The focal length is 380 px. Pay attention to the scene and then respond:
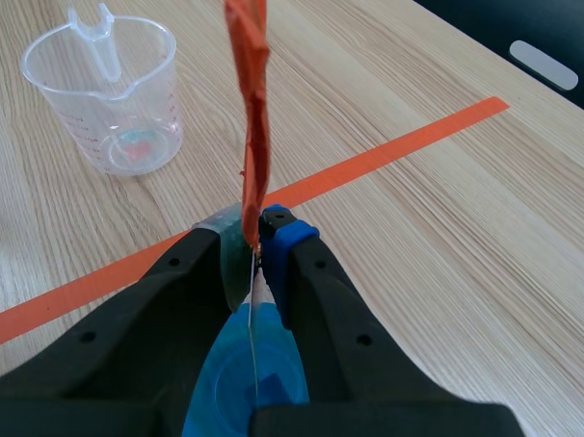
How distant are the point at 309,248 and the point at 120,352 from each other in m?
0.05

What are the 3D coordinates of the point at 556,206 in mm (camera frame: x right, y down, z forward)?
(210, -10, 294)

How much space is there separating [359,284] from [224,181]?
0.13 metres

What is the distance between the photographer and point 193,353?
0.315ft

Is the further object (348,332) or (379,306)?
(379,306)

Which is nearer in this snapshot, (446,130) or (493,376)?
(493,376)

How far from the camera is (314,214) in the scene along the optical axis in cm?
28.2

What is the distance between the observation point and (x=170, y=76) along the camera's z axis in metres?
0.25

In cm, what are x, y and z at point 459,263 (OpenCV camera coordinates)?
(11.7, 3.1, 26.3)

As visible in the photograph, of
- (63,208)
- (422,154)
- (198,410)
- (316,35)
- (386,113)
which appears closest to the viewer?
(198,410)

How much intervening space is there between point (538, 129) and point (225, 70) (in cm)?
30.6

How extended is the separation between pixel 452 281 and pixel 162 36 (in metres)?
0.27

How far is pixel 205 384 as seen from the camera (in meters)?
0.20

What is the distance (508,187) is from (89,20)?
1.528 feet

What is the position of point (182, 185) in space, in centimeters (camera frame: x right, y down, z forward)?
(-8.5, -2.6, 29.3)

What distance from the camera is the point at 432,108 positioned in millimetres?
356

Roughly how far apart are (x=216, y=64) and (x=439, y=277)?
11.53 inches

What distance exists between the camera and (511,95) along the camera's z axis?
371 millimetres

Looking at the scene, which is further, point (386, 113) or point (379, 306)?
point (386, 113)

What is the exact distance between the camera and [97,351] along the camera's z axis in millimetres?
63

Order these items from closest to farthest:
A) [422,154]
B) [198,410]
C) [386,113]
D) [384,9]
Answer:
[198,410] → [422,154] → [386,113] → [384,9]

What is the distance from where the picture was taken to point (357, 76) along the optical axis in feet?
1.24

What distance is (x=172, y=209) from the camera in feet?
0.92
